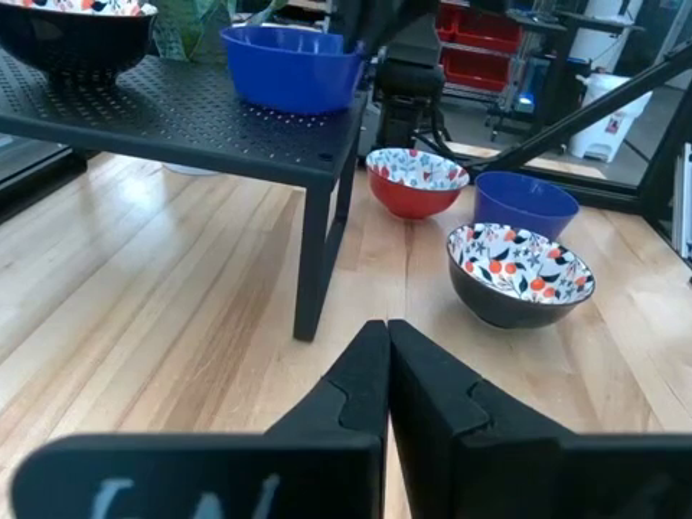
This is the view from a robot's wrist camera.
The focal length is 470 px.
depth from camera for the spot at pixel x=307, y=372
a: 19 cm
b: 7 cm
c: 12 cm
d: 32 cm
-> d: 32 cm
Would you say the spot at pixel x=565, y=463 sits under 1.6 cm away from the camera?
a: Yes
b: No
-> b: No
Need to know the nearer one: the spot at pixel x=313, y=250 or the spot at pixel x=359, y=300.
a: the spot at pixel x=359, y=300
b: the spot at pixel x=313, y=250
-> b: the spot at pixel x=313, y=250
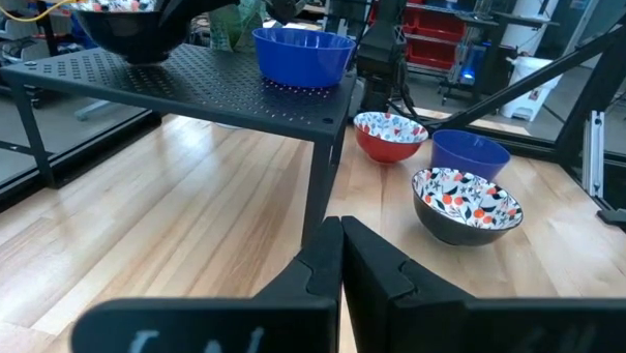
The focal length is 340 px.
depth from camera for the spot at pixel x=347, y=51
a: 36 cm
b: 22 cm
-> a: 36 cm
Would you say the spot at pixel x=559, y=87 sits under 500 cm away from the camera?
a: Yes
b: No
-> a: Yes
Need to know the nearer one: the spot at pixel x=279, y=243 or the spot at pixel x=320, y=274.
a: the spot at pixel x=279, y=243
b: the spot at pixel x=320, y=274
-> b: the spot at pixel x=320, y=274
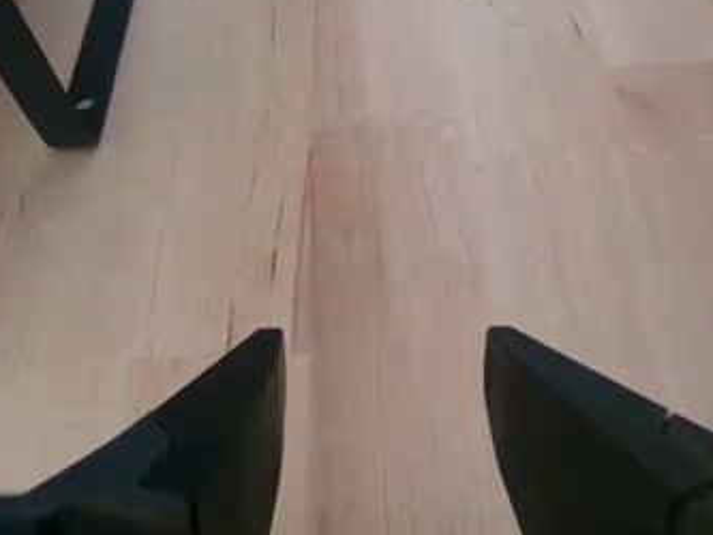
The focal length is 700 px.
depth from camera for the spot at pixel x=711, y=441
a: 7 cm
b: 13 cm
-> a: 7 cm
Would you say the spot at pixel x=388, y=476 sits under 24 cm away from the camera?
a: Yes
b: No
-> a: Yes
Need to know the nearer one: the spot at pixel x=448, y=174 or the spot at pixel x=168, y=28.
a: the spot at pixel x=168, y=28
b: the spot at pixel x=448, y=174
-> b: the spot at pixel x=448, y=174
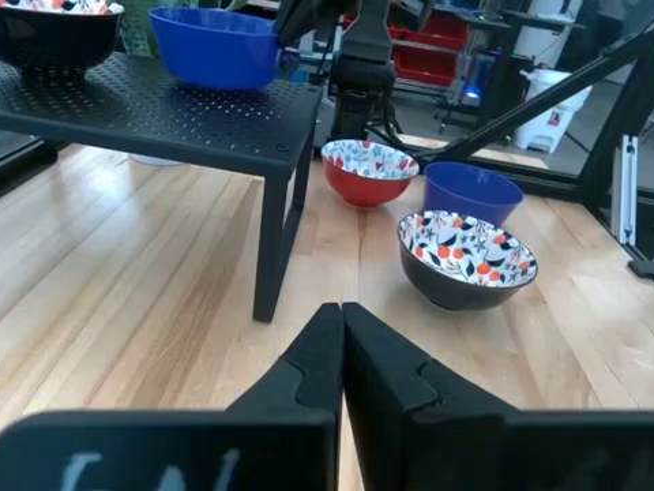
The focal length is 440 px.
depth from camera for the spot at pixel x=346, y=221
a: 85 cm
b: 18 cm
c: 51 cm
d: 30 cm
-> c: 51 cm
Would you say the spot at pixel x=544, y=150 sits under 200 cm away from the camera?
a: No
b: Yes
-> a: No
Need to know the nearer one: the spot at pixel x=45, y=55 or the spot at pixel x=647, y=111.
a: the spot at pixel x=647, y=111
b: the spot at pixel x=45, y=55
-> b: the spot at pixel x=45, y=55
